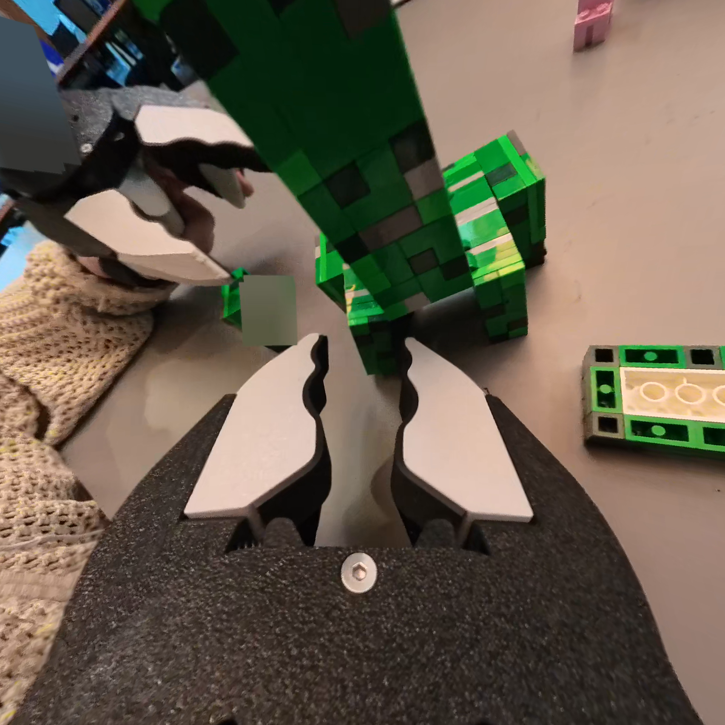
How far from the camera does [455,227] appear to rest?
0.084 m

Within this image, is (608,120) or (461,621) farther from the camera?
(608,120)

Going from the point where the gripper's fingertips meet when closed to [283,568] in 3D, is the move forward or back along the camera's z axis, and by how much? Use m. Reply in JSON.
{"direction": "back", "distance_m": 0.094}

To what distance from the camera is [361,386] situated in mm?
169

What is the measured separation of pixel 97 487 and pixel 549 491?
12.89 inches

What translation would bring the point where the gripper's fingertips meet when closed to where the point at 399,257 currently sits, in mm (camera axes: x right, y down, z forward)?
(10, -22, -53)

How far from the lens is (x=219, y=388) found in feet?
0.739

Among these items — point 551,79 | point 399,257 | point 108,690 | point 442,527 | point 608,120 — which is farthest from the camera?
point 551,79

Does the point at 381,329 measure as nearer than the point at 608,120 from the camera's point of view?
Yes

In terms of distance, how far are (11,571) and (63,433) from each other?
155mm

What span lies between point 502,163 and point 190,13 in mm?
111

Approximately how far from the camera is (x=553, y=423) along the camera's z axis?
12.1cm

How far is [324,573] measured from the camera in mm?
49

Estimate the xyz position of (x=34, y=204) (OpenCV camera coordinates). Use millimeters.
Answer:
(-174, -84, 161)

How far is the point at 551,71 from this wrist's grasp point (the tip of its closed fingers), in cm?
21.0

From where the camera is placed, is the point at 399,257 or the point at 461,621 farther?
the point at 399,257

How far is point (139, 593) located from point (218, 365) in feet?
0.667

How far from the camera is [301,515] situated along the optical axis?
7.3cm

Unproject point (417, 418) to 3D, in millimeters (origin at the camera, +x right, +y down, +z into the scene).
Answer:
(15, 16, 84)

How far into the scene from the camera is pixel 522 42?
8.22 inches

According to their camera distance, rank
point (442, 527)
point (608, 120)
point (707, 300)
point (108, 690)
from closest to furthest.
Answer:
point (108, 690) < point (442, 527) < point (707, 300) < point (608, 120)

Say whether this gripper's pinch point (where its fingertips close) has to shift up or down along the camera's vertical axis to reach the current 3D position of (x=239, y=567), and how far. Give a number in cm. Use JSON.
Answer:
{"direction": "down", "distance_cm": 4.3}

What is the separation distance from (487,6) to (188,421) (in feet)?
1.315

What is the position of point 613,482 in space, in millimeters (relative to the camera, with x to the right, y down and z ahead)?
(87, 42, 106)

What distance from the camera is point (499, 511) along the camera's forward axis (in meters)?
0.062

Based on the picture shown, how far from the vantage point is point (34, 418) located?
0.286m

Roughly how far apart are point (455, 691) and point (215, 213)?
405mm
